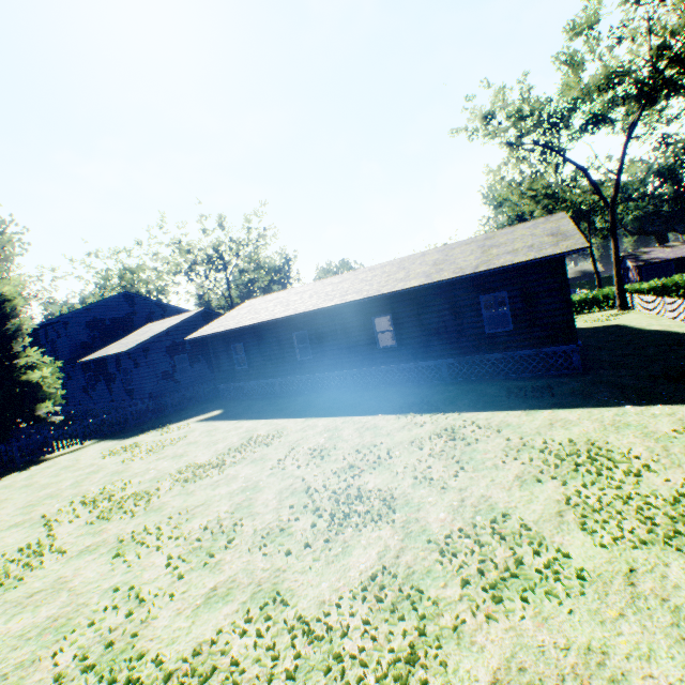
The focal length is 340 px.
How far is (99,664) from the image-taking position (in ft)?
14.0

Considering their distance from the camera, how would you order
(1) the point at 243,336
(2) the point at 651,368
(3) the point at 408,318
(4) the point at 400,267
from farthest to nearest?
(1) the point at 243,336 > (4) the point at 400,267 > (3) the point at 408,318 > (2) the point at 651,368

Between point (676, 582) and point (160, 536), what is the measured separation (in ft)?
26.8

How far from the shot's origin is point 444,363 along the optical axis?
15.4 meters

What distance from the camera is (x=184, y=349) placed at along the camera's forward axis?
81.9 feet

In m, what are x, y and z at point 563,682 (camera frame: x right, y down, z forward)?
(2.01, 3.09, 3.11)

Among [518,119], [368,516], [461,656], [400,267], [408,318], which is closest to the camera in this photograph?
[461,656]

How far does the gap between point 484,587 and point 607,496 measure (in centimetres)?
292

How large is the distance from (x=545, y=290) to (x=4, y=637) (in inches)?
643

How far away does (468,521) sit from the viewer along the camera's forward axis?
5602 mm

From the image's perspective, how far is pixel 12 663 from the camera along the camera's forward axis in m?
4.56

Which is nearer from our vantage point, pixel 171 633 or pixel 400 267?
pixel 171 633

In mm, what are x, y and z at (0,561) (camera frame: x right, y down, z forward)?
(-7324, 4688, 7336)

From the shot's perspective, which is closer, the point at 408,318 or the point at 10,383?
the point at 408,318

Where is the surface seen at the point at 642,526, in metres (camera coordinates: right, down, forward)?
(4.18, 2.56, 4.77)

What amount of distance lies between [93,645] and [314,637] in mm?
3098

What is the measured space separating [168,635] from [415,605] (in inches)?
129

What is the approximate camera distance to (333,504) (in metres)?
6.91

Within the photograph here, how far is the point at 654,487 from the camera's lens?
18.2 feet

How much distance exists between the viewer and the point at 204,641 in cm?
429

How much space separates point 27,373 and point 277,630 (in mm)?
20964

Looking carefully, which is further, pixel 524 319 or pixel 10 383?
pixel 10 383

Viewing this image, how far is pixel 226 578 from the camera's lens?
5391 millimetres
